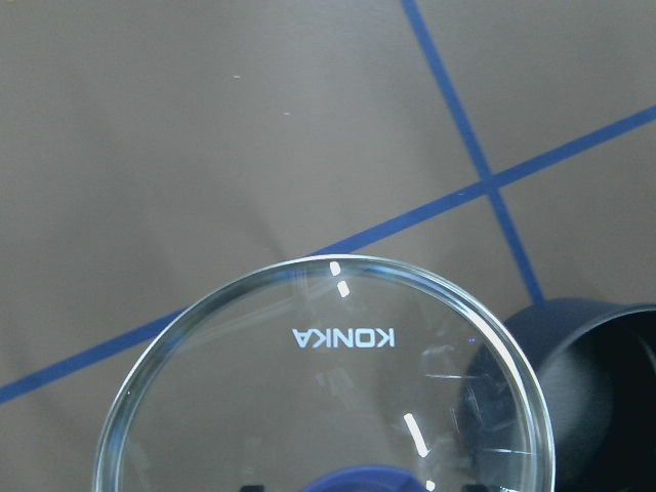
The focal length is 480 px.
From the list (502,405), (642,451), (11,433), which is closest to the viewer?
(502,405)

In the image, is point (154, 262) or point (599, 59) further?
point (599, 59)

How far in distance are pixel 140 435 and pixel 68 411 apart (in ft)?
0.453

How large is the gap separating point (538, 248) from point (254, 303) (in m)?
0.223

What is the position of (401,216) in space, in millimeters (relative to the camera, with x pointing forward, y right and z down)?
(332, 51, -22)

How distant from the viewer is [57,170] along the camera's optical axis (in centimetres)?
30.6

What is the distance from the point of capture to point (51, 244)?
1.006 ft

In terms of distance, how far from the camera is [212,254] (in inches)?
12.51

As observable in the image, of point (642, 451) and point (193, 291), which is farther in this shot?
point (642, 451)

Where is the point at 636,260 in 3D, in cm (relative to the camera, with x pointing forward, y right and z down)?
(35.1, 22.8, 1.0)

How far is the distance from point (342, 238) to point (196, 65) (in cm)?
15.1

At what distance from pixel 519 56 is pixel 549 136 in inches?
2.41

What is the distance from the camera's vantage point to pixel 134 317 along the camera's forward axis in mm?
313

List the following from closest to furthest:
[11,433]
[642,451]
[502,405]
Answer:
[502,405]
[11,433]
[642,451]

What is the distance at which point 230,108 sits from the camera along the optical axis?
31.8 centimetres

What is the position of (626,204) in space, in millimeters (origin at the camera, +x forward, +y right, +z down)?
(350, 220, -32)

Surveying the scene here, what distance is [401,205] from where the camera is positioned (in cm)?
33.2

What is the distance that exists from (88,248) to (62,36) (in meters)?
0.138

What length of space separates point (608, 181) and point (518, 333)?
0.133 meters

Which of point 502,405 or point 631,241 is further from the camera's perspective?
point 631,241

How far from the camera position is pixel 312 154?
32.4 cm

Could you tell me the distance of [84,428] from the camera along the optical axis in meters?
0.311

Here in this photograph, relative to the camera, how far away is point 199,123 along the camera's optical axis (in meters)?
0.316
